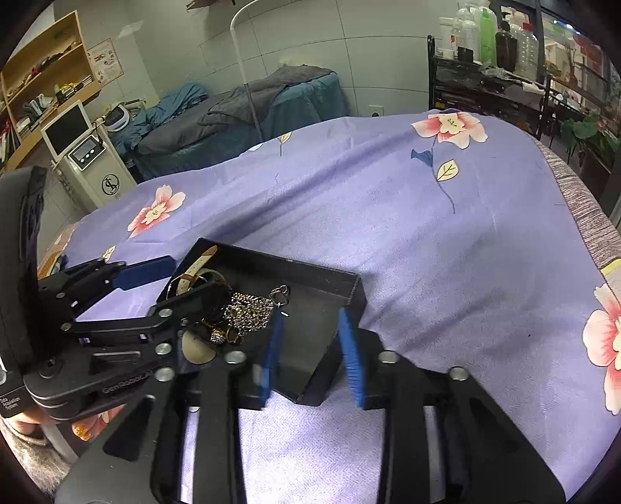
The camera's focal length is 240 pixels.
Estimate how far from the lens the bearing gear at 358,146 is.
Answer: This photo doesn't show any bearing gear.
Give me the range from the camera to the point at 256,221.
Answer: 0.297 m.
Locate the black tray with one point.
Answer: 322,273
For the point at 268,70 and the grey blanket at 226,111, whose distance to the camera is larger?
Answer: I think the point at 268,70.
